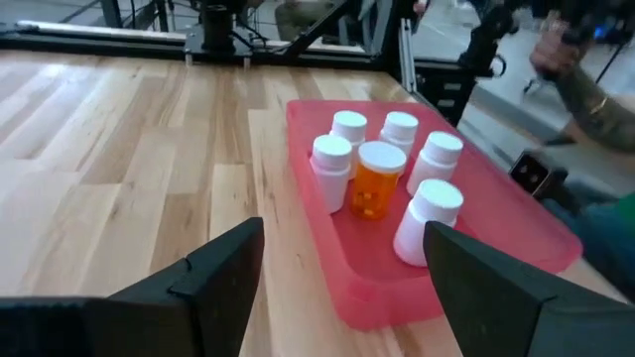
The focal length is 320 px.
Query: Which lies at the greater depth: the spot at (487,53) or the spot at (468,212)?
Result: the spot at (487,53)
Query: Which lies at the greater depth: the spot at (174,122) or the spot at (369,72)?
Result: the spot at (369,72)
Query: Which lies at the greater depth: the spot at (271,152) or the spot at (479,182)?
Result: the spot at (271,152)
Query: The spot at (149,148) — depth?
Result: 14.8 inches
